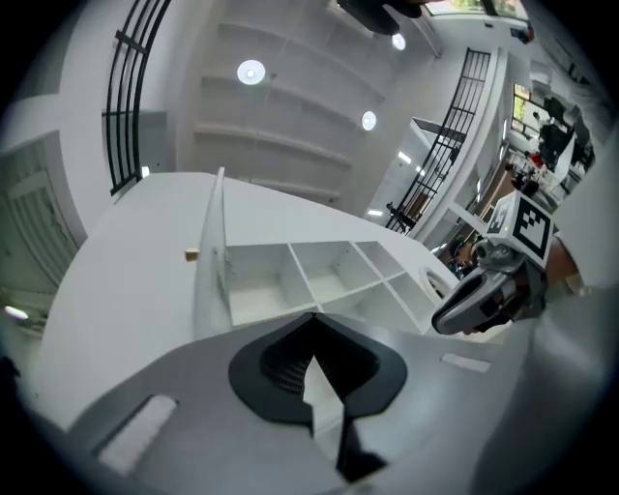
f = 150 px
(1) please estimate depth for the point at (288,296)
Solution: ~0.66 m.
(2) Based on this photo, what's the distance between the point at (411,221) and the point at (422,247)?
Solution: ~2.27 m.
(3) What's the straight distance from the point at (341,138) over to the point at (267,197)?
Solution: ~4.16 m.
